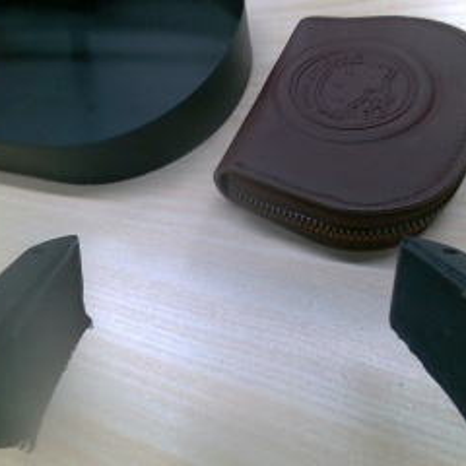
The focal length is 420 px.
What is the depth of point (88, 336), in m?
0.170
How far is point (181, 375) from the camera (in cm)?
15.3
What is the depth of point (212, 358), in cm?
15.4
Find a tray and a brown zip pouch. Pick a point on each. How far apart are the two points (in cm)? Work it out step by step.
Tray: pixel (84, 88), depth ≈ 24.9 cm
Brown zip pouch: pixel (344, 164), depth ≈ 15.0 cm
Gap across the image ≈ 13.4 cm
Depth gap = 24.9 − 15.0 = 9.9 cm
Straight-line distance = √(gap across the image² + depth gap²) = √(13.4² + 9.9²) = 16.7 cm
